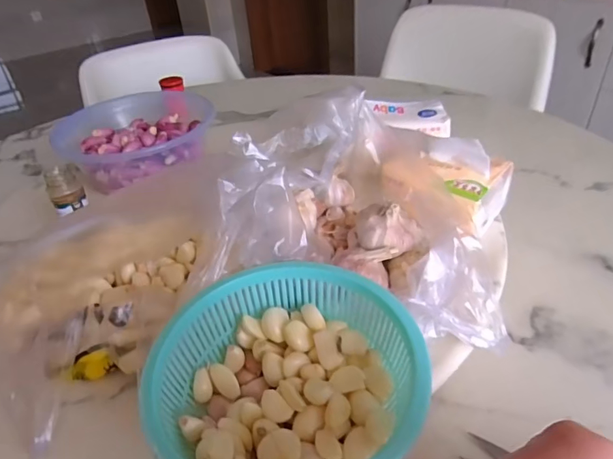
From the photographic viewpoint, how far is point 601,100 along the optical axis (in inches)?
56.70

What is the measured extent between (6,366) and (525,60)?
122.8 centimetres

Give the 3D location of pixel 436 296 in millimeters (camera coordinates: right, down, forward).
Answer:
(106, 54, 360)

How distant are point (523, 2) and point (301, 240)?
158.1 cm

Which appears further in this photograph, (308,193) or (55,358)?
(308,193)

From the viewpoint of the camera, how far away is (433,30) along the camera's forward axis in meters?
1.23

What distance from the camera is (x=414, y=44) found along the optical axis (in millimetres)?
1274

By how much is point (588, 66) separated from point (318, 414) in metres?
1.59

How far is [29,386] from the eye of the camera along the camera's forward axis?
36.6cm

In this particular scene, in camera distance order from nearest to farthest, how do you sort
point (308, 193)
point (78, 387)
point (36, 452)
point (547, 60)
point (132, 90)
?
point (36, 452) < point (78, 387) < point (308, 193) < point (547, 60) < point (132, 90)

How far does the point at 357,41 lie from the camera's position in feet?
7.22

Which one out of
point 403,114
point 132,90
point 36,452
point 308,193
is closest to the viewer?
point 36,452

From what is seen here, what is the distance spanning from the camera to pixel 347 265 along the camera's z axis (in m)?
0.42

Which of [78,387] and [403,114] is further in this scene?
[403,114]

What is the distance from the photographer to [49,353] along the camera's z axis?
15.11 inches

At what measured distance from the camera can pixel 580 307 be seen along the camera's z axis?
459 millimetres

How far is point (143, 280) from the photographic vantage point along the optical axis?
0.44 m

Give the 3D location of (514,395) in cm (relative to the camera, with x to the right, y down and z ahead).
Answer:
(18.2, 14.5, 38.8)

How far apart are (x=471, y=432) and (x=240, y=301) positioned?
8.62 inches

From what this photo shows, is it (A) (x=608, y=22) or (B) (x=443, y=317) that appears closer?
(B) (x=443, y=317)

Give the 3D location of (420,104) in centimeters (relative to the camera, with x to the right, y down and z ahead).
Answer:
(16.3, -17.8, 63.1)

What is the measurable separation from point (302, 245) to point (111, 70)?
1188mm

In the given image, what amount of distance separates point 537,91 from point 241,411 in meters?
1.16
